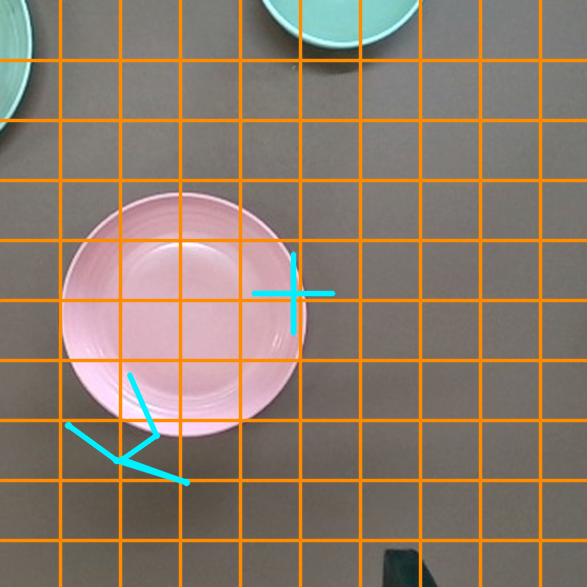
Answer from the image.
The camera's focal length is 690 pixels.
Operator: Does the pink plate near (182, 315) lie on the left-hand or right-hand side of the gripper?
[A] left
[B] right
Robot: A
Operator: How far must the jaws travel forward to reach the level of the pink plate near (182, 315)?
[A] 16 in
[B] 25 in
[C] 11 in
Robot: A
